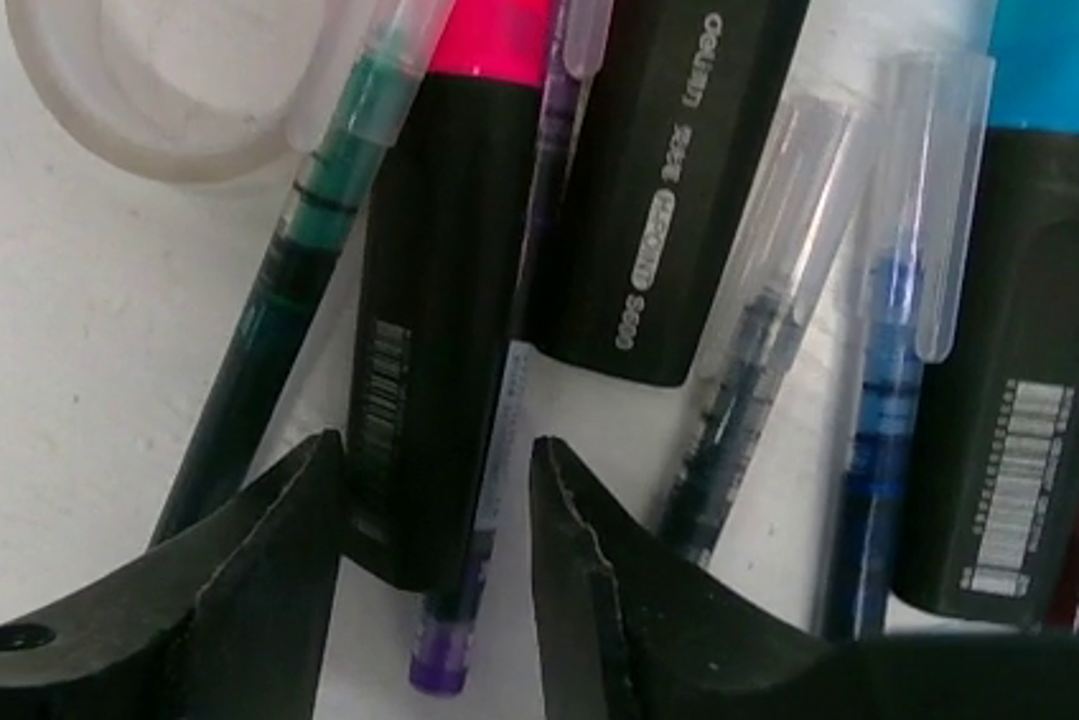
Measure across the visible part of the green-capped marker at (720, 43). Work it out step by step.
Real size ~ 2.5 cm
Endpoints: (614, 16), (789, 62)
Size in pixels = sqrt((789 - 614)**2 + (62 - 16)**2) = 181 px
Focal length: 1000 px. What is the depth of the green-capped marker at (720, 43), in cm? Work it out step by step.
Distance from the camera = focal length * real size / size in pixels = 1000 * 2.5 / 181 = 13.8 cm
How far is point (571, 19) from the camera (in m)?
0.147
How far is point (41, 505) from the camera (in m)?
0.163
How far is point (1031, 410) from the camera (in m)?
0.142
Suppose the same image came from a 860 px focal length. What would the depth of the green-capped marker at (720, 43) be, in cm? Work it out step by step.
Distance from the camera = focal length * real size / size in pixels = 860 * 2.5 / 181 = 11.9 cm
